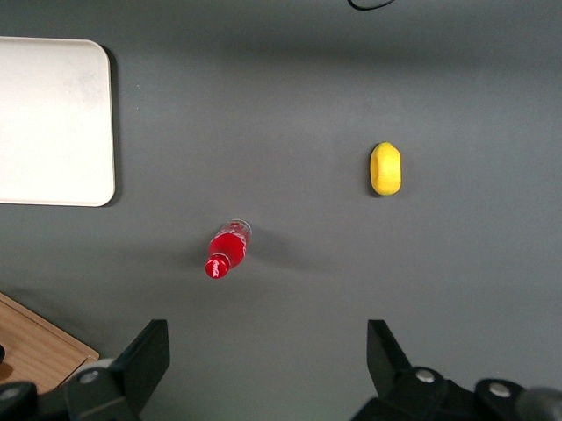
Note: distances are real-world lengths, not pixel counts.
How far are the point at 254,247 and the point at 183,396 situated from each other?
12.99 inches

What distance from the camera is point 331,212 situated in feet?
1.94

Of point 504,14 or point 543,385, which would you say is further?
point 543,385

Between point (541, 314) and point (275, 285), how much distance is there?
498 mm

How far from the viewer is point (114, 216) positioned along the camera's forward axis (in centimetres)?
59.0

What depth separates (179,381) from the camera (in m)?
0.64

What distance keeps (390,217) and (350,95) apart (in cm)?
22.0

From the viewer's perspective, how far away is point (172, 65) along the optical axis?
0.55 meters

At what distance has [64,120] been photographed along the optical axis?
56.3cm

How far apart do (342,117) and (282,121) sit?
0.10 meters

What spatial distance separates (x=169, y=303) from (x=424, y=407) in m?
0.60

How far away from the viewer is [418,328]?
62.5 cm

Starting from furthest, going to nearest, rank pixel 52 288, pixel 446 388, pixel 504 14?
1. pixel 52 288
2. pixel 504 14
3. pixel 446 388

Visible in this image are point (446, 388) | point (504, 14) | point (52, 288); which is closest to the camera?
point (446, 388)

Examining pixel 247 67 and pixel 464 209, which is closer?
pixel 247 67

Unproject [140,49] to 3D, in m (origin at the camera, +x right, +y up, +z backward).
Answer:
(-0.236, 0.263, -0.546)

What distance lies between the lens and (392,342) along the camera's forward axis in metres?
0.12

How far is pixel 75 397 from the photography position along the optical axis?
0.294 feet

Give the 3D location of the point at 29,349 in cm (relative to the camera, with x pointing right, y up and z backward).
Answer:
(-42.0, -22.8, -55.0)

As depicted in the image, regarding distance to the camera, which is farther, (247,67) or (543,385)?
(543,385)

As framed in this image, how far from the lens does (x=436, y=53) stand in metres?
0.55

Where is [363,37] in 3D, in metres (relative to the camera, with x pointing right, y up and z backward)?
(0.128, 0.282, -0.545)

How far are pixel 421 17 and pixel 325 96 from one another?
0.20 meters
